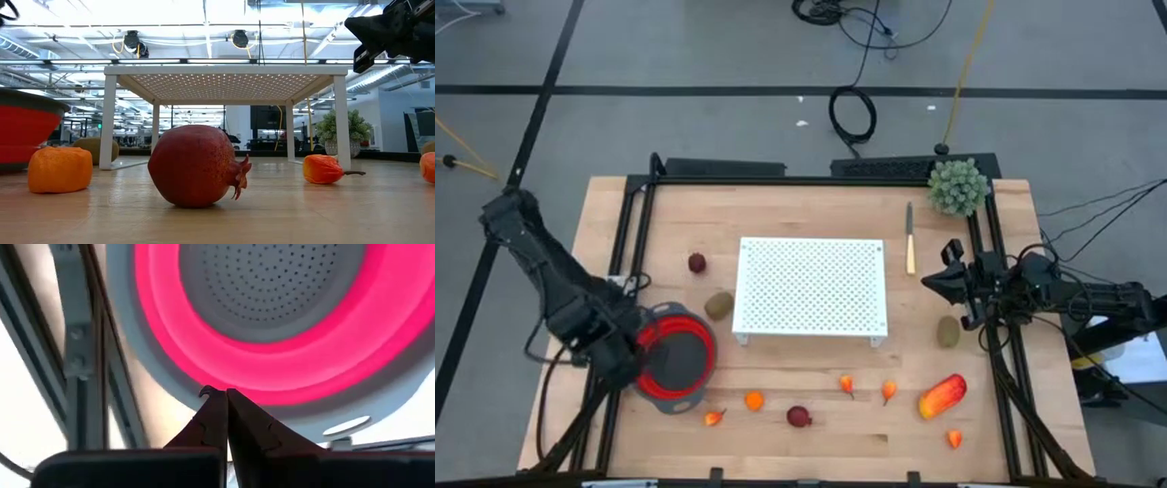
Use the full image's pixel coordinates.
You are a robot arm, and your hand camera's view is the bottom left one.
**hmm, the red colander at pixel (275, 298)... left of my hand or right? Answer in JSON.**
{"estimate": "right"}

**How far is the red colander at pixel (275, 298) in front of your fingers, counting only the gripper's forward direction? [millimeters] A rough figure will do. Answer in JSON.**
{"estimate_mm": 119}

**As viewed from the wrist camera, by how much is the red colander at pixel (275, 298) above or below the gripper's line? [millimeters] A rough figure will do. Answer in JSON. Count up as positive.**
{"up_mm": 28}

